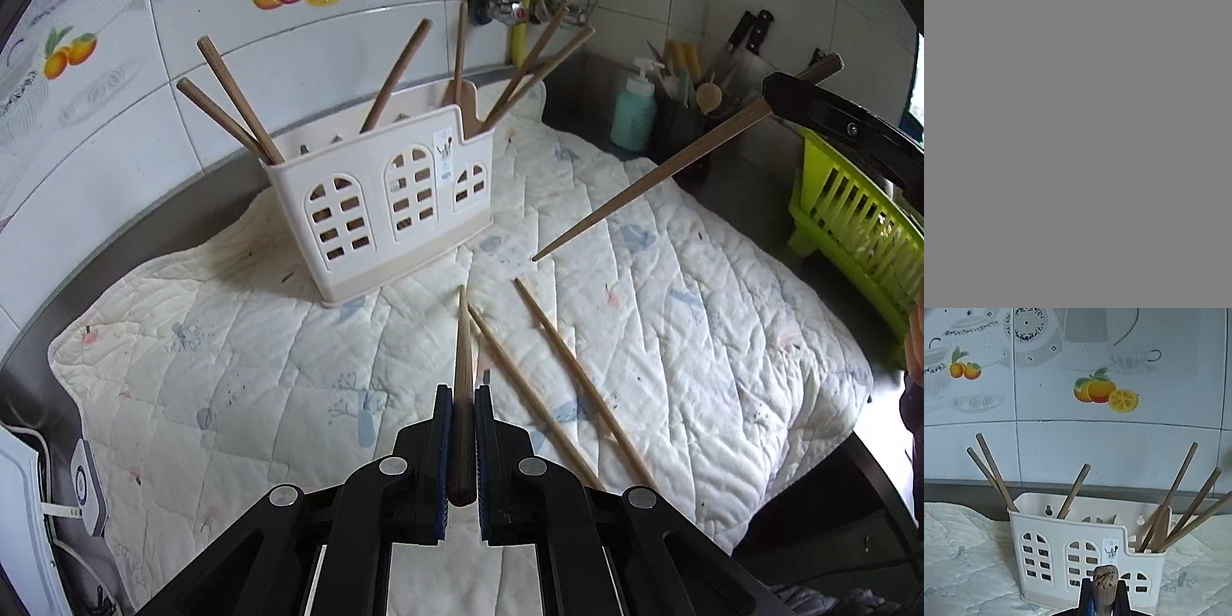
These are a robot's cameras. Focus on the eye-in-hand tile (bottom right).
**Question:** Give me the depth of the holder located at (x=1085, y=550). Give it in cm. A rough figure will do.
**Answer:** About 35 cm

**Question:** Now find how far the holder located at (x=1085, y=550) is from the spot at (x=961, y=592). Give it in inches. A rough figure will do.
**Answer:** About 9 in

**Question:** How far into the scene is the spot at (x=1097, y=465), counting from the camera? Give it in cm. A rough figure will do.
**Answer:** About 51 cm

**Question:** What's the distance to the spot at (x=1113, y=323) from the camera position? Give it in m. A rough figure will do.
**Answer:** About 0.44 m

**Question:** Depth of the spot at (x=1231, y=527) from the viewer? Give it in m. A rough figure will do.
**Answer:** About 0.45 m

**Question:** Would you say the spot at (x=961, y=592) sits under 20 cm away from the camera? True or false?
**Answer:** False

